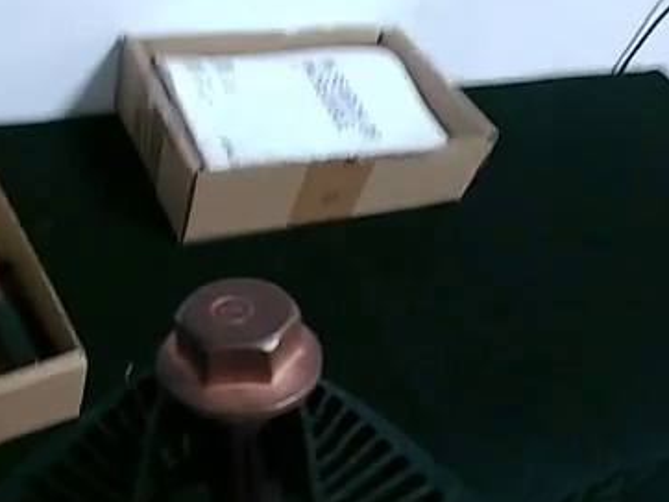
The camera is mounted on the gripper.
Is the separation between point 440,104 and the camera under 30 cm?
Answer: No.
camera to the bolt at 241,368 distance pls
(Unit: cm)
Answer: 10.8 cm.
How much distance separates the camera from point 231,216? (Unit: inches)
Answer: 16.9 in.
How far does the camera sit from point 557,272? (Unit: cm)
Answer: 49.2 cm.
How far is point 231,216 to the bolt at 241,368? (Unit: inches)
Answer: 12.8 in.
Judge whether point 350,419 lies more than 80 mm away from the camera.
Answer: Yes.
